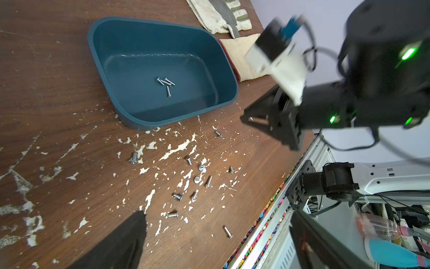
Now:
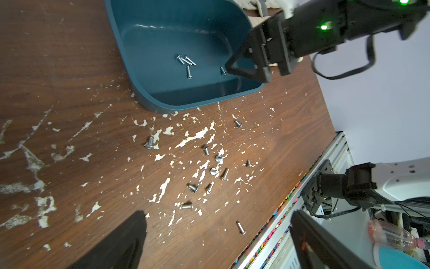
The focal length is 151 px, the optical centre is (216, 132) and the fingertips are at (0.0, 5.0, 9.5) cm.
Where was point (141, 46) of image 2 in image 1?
[122, 73]
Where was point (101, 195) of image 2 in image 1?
[88, 210]
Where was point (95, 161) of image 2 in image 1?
[82, 179]
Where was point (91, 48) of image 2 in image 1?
[76, 78]
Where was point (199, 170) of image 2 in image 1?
[183, 180]
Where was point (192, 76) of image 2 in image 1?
[171, 95]
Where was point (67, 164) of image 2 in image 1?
[55, 184]
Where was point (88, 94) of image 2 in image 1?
[74, 118]
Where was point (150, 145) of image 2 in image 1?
[134, 160]
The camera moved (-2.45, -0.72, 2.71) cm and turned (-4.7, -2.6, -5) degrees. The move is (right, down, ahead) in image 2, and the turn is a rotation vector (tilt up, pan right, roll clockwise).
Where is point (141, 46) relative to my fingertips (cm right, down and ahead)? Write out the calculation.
Match in image 1: (122, 73)
Lens distortion: small
With the camera's turn undone = (122, 73) rotated by (4.7, 2.6, 5) degrees = (134, 52)
Parallax in x = 134 - 141 = -7 px, too small to triangulate
Estimated depth ≈ 23.5 cm
Right of the camera ≈ -11.8 cm
Down from the camera ≈ -12.6 cm
Offset = (right, down, depth) - fingertips = (-11.8, -12.6, 23.5) - (0.0, 5.0, 9.5) = (-11.8, -17.6, 14.0) cm
Between the fingers? no
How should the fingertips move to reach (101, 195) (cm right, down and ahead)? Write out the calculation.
Match in image 1: (88, 210)
Lens distortion: small
With the camera's turn undone = (88, 210) rotated by (4.7, 2.6, 5) degrees = (98, 182)
Parallax in y = 182 - 195 = -13 px
Pixels from centre = 182 - 132 = 50 px
Depth = (focal length · move down - pixels from centre · move ahead) / parallax = (151 · (-0.72) - 50 · 2.71) / (-13) = (-108.72 - 135.5) / (-13) = -244.22 / (-13) = 18.8 cm
Right of the camera ≈ -14.4 cm
Down from the camera ≈ 7.3 cm
Offset = (right, down, depth) - fingertips = (-14.4, 7.3, 18.8) - (0.0, 5.0, 9.5) = (-14.4, 2.3, 9.3) cm
Between the fingers? no
